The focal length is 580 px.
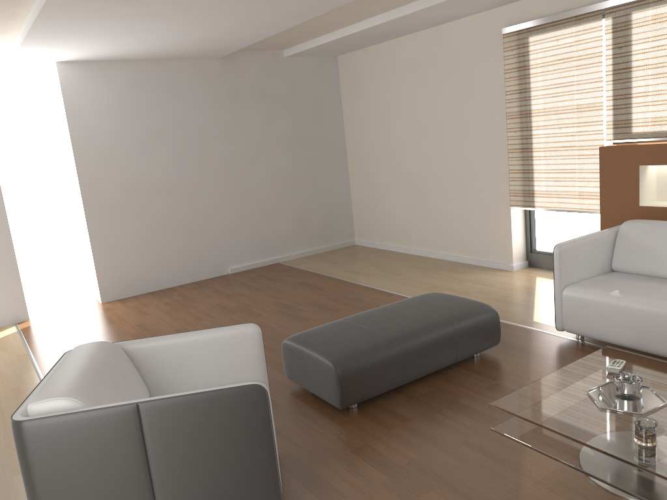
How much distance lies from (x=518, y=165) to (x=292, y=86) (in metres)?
3.11

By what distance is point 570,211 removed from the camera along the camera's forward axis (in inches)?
201

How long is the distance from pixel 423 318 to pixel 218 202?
391 centimetres

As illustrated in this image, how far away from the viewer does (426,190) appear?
6.62 metres

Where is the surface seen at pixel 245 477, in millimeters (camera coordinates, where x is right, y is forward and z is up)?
(-331, 2168, -855)

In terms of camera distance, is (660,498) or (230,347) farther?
(230,347)

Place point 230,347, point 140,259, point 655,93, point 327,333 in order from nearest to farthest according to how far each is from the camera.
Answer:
point 230,347 → point 327,333 → point 655,93 → point 140,259

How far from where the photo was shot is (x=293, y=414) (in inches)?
129

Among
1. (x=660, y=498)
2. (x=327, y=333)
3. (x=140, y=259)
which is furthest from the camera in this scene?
(x=140, y=259)

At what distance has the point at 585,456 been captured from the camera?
216 centimetres

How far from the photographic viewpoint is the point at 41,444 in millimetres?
2029

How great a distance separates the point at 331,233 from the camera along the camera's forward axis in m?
7.78

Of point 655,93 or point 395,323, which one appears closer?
point 395,323

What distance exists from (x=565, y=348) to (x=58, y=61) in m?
5.32

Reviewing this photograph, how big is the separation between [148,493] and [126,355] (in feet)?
2.47

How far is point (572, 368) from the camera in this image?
9.13 ft

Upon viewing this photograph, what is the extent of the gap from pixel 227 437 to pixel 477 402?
5.23 feet

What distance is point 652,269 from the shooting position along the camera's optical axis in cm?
386

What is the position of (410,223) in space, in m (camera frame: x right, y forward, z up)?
(0.92, 6.98, 0.32)

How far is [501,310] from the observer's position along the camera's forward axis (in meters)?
4.63

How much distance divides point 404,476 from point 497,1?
4.21m

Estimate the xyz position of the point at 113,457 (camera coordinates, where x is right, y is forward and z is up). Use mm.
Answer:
(-792, 2076, -746)

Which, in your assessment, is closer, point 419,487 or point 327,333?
point 419,487
